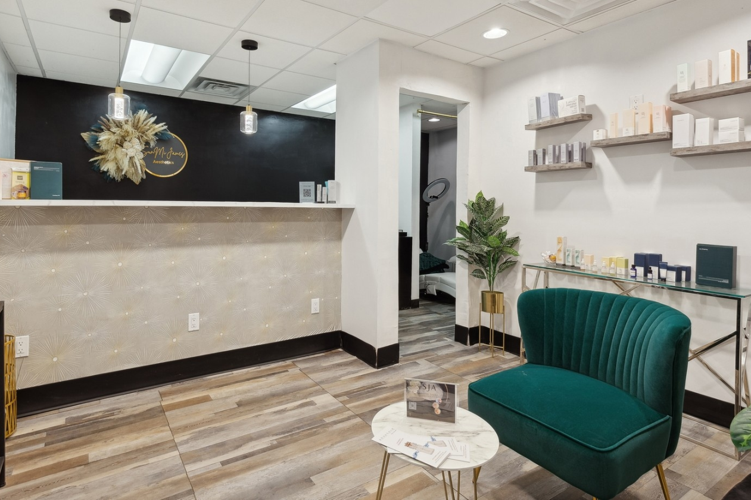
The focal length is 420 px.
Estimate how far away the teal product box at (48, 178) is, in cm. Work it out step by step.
Edges: (45, 161), (45, 199)
True size ≈ 23.1 cm
Size in the image = 199 - 161 = 38 px
Distance = focal length · true size / size in the image = 420 · 23.1 / 38 = 255.3 cm
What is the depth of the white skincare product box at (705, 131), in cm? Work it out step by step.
Edges: (705, 117), (703, 145)
True size ≈ 16.8 cm
Size in the image = √((705 - 703)² + (145 - 117)²) = 28 px
Distance = focal length · true size / size in the image = 420 · 16.8 / 28 = 252.0 cm
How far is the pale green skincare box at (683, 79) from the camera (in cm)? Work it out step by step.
Edges: (684, 63), (685, 91)
True size ≈ 17.5 cm
Size in the image = √((685 - 684)² + (91 - 63)²) = 28 px
Distance = focal length · true size / size in the image = 420 · 17.5 / 28 = 262.5 cm
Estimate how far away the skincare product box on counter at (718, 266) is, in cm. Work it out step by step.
Edges: (716, 245), (716, 286)
True size ≈ 24.5 cm
Size in the image = 286 - 245 = 41 px
Distance = focal length · true size / size in the image = 420 · 24.5 / 41 = 251.0 cm
